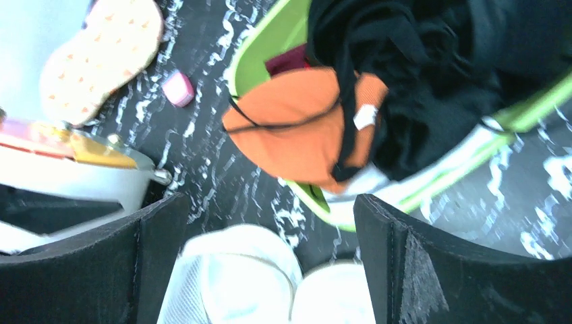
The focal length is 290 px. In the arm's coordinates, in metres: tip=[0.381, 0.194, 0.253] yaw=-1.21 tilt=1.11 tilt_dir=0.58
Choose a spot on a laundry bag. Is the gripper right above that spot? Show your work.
Laundry bag: at (278, 34)
Going straight down, the gripper lands at: (337, 208)
Gap right in the image ≈ -0.074 m
Gap up in the image ≈ 0.224 m
Image right, in the arm's axes = (cos(yaw), sin(yaw)) = (cos(-1.21), sin(-1.21)) = (0.353, -0.936)
Image up, in the arm's axes = (-sin(yaw), cos(yaw)) = (0.936, 0.353)
Move = gap right * image right + gap up * image up = -0.074 * (0.353, -0.936) + 0.224 * (0.936, 0.353) = (0.184, 0.148) m
Goal = tip + move = (0.381, 0.194) + (0.184, 0.148) = (0.565, 0.342) m
Distance to move = sqrt(0.184^2 + 0.148^2) = 0.236 m
Lined up (within 0.02 m)? 0.236 >= 0.02, so no
